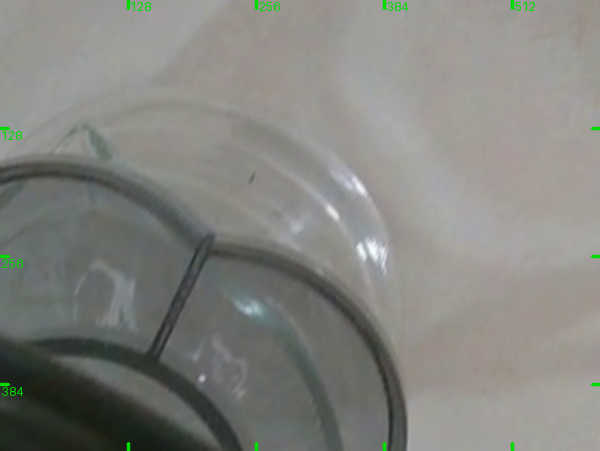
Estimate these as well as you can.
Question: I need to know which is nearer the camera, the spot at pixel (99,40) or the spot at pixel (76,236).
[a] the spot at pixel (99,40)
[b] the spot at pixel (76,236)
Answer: [b]

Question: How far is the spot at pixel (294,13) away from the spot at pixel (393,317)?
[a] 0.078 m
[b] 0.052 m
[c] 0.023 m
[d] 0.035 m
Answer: [a]

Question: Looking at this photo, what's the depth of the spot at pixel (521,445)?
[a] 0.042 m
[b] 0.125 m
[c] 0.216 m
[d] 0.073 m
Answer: [c]

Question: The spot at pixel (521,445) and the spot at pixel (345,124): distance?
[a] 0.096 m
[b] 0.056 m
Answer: [a]

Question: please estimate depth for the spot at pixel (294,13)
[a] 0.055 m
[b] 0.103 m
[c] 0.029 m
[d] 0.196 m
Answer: [d]

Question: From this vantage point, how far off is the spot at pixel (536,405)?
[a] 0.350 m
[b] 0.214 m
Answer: [b]

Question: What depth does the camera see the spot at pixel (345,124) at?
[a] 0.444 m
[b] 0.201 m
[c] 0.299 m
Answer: [b]

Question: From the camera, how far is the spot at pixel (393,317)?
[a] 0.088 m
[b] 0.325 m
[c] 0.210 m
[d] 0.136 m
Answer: [c]

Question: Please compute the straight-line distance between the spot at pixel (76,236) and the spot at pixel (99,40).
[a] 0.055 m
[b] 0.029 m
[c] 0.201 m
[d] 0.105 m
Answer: [d]

